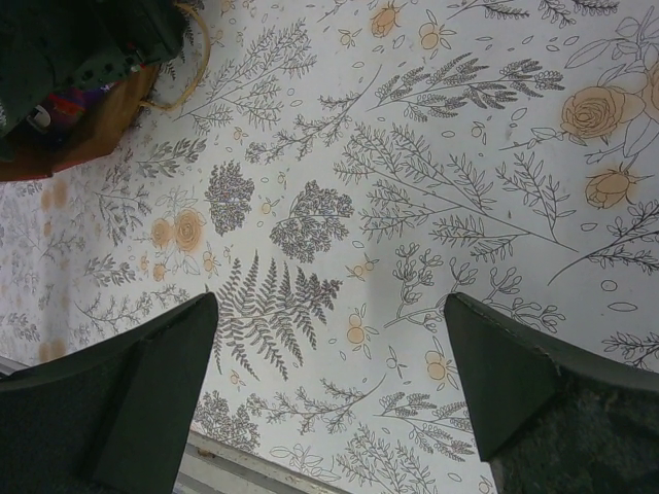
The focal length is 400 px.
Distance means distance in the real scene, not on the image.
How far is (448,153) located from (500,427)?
175 mm

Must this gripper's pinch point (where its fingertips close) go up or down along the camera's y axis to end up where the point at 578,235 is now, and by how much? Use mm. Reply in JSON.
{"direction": "up", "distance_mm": 27}

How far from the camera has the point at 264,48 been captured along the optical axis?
0.323 meters

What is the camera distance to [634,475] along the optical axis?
0.060 metres

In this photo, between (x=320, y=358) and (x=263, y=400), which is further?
(x=263, y=400)

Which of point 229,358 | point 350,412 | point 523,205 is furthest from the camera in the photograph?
point 229,358

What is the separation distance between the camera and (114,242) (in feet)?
1.433

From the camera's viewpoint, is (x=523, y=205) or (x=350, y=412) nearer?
(x=523, y=205)

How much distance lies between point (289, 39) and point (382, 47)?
8.4cm

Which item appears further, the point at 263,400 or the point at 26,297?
the point at 26,297

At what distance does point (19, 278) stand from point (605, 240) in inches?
27.52

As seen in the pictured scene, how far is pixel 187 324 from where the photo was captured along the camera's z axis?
0.391ft

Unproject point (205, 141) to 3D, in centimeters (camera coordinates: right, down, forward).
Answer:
(-11.4, -9.9, 36.0)

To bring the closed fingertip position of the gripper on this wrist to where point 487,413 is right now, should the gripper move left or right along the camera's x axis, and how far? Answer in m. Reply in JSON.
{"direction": "right", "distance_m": 0.043}

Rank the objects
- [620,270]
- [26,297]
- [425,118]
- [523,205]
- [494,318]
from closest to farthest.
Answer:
1. [494,318]
2. [620,270]
3. [523,205]
4. [425,118]
5. [26,297]

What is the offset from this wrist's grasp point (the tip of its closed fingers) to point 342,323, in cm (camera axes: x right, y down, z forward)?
(0.7, 3.1, 12.9)

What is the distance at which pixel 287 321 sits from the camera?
30.4cm

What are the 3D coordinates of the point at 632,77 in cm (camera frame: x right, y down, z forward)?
(14.5, -8.4, 19.2)

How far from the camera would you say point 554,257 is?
0.209 meters

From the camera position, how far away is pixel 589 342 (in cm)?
19.9

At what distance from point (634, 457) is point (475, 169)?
19.3 cm

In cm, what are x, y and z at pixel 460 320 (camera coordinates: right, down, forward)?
(4.2, 2.3, 13.4)

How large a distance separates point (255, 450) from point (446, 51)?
31.7 cm

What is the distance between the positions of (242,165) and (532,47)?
221mm

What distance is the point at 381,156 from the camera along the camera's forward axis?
26.4 cm

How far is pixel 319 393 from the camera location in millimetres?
287

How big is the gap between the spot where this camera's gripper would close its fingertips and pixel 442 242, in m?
0.116
